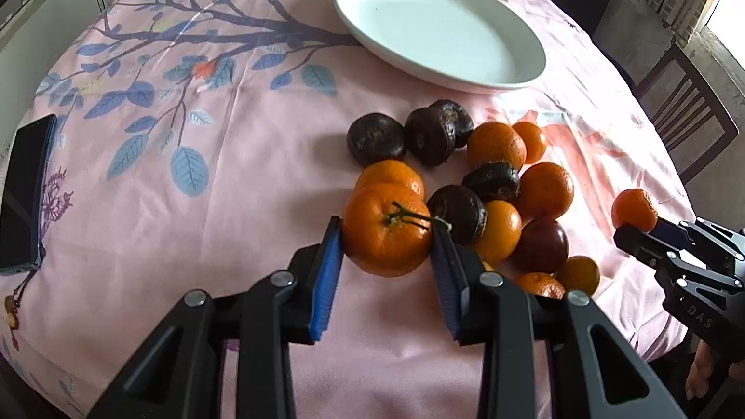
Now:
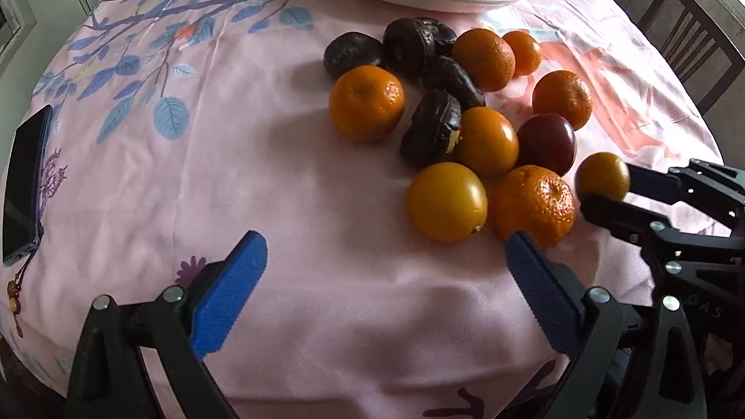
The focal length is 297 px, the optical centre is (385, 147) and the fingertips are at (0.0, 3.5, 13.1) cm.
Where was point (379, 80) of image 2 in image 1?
[403, 181]
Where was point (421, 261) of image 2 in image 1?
[425, 340]
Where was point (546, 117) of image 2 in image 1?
[544, 225]
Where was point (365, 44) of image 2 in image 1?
[389, 128]
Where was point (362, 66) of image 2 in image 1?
[387, 160]
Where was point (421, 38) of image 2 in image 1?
[445, 134]
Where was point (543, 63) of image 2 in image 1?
[547, 150]
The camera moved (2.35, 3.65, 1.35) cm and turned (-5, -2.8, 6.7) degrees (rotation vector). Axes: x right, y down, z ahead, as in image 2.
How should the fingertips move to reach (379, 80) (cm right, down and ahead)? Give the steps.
Match in image 1: (403, 181)
Lens distortion: small
With the camera's turn undone = (403, 181) rotated by (5, 2.8, -6.7) degrees = (420, 152)
Parallax in y = 152 - 80 = 72 px
Pixels from centre = 152 - 147 = 5 px
Depth = (focal length * move down - pixels from centre * move ahead) / parallax = (297 * 3.65 - 5 * 1.35) / 72 = (1084.05 - 6.75) / 72 = 1077.3 / 72 = 15.0 cm
Right of the camera = (x - centre x) * depth / focal length = (379 - 385) * 15.0 / 297 = -0.3 cm
Down from the camera = (y - centre y) * depth / focal length = (80 - 147) * 15.0 / 297 = -3.4 cm
From the fingertips = (right, down, depth) - fingertips = (-0.3, -3.4, 15.0) - (0.0, 3.5, 13.1) = (-0.3, -6.9, 1.9) cm
Would the fingertips close on that exact spot? no
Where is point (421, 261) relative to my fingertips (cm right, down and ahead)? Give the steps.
Match in image 1: (425, 340)
Lens distortion: too large to triangulate
Depth by eye ≈ 13.1 cm
Right of the camera ≈ 1.7 cm
Down from the camera ≈ 5.3 cm
From the fingertips = (right, down, depth) - fingertips = (1.7, 5.3, 13.1) - (0.0, 3.5, 13.1) = (1.7, 1.8, 0.0) cm
Would the fingertips close on that exact spot? maybe
